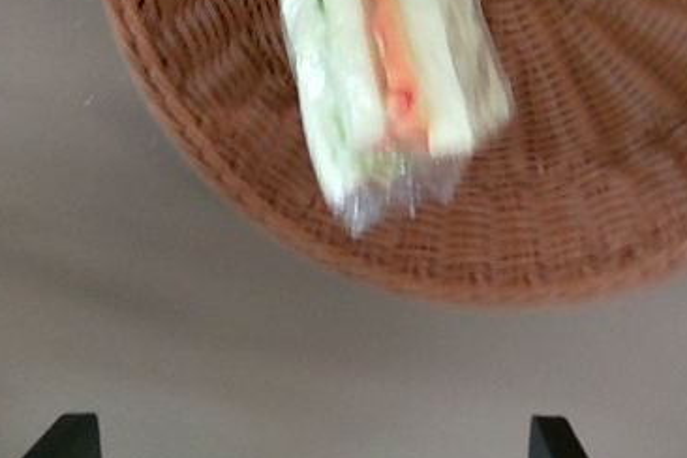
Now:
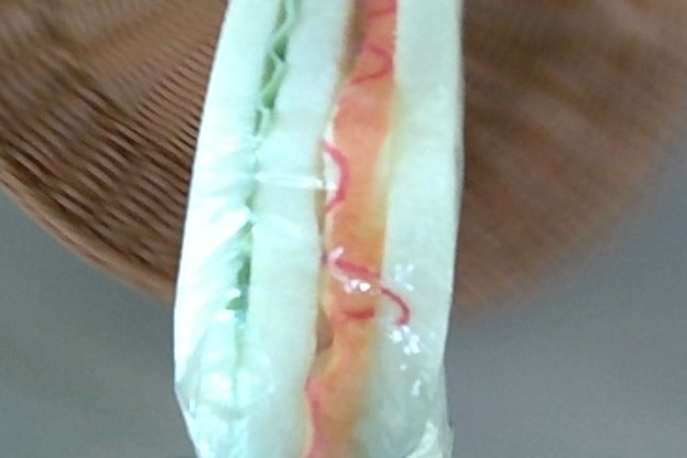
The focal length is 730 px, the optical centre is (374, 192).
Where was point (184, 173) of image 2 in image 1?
hidden
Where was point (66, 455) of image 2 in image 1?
[294, 453]
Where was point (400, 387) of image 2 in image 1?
moved
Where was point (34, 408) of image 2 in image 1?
[260, 415]
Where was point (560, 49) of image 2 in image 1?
out of view
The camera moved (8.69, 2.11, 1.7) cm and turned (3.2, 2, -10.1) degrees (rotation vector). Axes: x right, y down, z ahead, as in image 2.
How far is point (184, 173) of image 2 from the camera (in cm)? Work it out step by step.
Same point in image 1: hidden, so can't triangulate
Estimated depth ≈ 32.0 cm
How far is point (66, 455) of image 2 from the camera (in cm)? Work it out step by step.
Same point in image 1: (294, 453)
Lens distortion: small
Without the rotation = (294, 453) rotated by (-3.2, -2, 10.1) degrees = (217, 480)
Shift in x = 217 - 66 = 151 px
Pixels from centre = 217 - 374 = -157 px
Depth = (focal length × move right - pixels from centre × move ahead) / shift = (730 × 8.69 - (-157) × 1.7) / 151 = (6343.7 - (-266.9)) / 151 = 6610.6 / 151 = 43.8 cm
